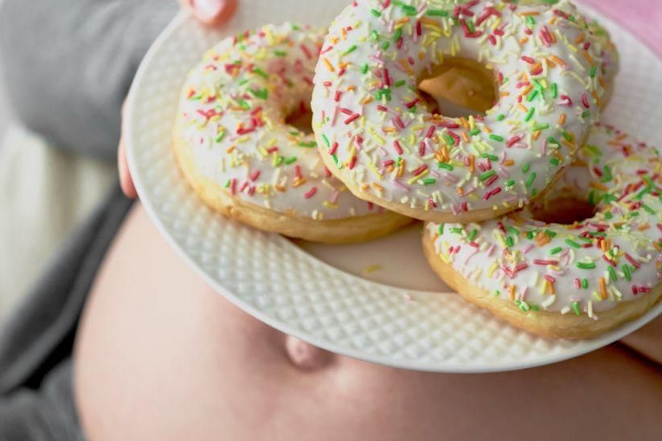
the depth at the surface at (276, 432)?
about 70.4 centimetres
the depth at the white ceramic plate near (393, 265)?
about 64.6 centimetres
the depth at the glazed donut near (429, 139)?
about 61.4 centimetres
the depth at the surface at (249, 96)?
about 64.8 centimetres
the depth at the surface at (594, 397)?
about 68.2 centimetres
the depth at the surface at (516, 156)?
about 61.3 centimetres
